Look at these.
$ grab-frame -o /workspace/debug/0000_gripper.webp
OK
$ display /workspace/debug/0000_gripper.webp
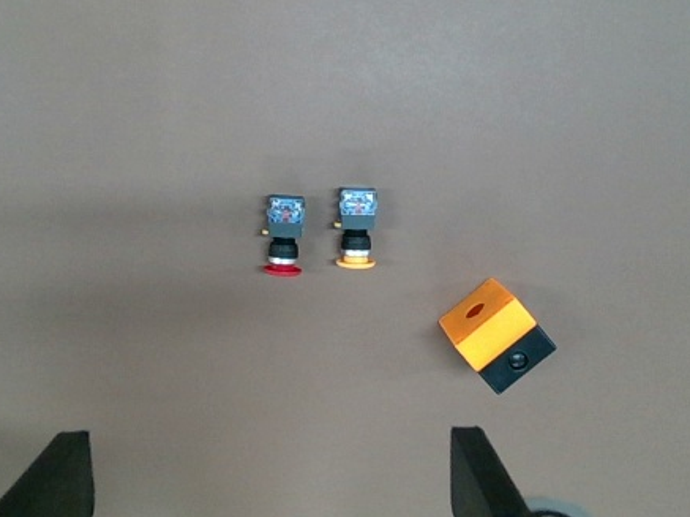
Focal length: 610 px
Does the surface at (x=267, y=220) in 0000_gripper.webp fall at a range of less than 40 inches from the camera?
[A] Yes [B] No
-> A
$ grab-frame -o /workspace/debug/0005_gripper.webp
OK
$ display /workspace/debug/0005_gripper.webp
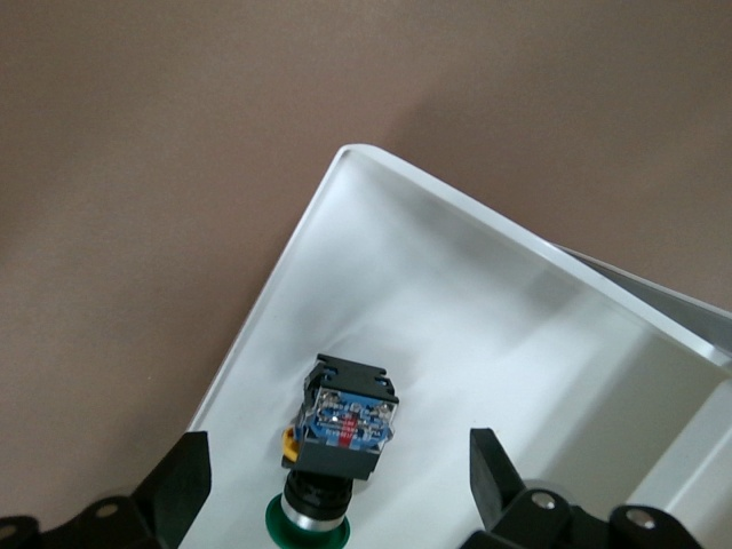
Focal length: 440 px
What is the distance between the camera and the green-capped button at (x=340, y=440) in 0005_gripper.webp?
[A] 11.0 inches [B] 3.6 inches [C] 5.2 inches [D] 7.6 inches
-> D
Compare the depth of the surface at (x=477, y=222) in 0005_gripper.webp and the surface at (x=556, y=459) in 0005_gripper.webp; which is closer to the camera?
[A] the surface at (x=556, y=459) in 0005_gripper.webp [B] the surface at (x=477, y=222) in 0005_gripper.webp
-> B
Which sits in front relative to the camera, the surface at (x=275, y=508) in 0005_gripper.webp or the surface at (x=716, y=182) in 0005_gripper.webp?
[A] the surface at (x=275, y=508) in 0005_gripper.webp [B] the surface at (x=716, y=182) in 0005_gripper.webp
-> A
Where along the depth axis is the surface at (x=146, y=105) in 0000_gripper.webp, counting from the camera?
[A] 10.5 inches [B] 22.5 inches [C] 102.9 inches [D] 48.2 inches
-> B
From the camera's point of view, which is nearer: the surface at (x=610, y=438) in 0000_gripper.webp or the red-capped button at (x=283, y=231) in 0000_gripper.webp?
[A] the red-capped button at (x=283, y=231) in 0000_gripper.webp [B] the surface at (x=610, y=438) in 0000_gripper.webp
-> A
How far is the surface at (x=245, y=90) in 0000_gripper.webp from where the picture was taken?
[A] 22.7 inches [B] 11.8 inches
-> A
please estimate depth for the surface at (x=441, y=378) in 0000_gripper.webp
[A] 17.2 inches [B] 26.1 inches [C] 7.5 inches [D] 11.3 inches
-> B
